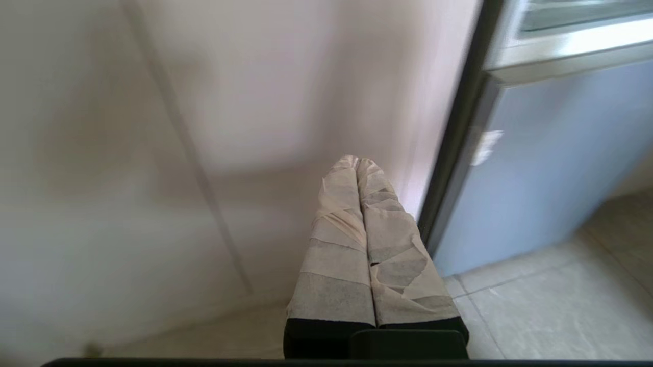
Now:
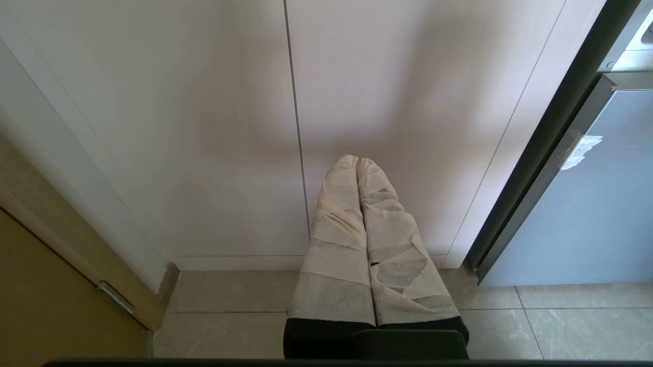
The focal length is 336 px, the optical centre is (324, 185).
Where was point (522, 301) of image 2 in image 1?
[464, 287]
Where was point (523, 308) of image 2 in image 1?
[467, 293]
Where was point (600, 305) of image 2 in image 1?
[529, 272]
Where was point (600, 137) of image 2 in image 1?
[500, 131]
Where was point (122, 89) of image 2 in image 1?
out of view
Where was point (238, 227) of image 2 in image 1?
[160, 286]
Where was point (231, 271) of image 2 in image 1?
[166, 332]
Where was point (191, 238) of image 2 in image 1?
[105, 311]
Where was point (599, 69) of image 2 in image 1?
[483, 68]
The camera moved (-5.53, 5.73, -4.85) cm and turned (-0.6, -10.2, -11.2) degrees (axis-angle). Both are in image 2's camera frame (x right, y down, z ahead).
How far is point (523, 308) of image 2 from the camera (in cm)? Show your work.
Same point in image 1: (467, 293)
Lens distortion: small
Corrected for the turn = (467, 293) rotated by (0.6, 10.2, 11.2) degrees = (516, 333)
Parallax in y = 333 − 308 = 25 px
Pixels from centre = 333 − 185 = 148 px
Depth = (focal length × move down − pixels from centre × move ahead) / parallax = (336 × 5.73 − 148 × (-4.85)) / 25 = (1925.28 − (-717.8)) / 25 = 2643.08 / 25 = 105.7 cm
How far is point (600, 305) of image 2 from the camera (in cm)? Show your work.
Same point in image 1: (529, 272)
Lens distortion: small
Corrected for the turn = (529, 272) rotated by (0.6, 10.2, 11.2) degrees = (596, 329)
Parallax in y = 329 − 305 = 24 px
Pixels from centre = 329 − 185 = 144 px
Depth = (focal length × move down − pixels from centre × move ahead) / parallax = (336 × 5.73 − 144 × (-4.85)) / 24 = (1925.28 − (-698.4)) / 24 = 2623.68 / 24 = 109.3 cm
